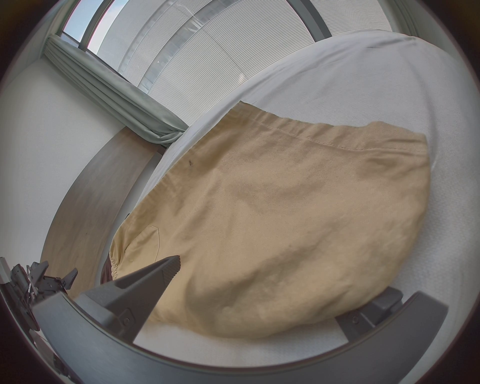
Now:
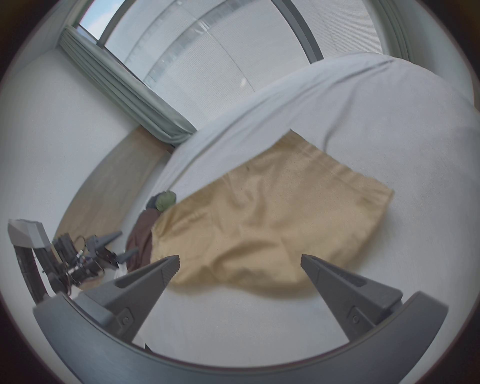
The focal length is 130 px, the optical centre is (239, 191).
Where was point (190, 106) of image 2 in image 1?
[179, 100]
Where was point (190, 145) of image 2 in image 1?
[178, 144]
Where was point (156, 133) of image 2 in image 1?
[143, 133]
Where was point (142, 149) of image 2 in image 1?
[128, 152]
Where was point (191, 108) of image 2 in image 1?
[181, 102]
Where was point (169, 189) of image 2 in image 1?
hidden
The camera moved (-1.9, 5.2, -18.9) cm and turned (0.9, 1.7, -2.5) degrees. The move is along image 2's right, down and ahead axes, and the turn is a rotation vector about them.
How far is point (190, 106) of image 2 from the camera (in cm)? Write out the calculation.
Same point in image 1: (179, 100)
Lens distortion: too large to triangulate
Estimated depth ≈ 107.6 cm
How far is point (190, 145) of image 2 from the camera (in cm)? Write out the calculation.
Same point in image 1: (178, 144)
Lens distortion: too large to triangulate
Estimated depth ≈ 93.9 cm
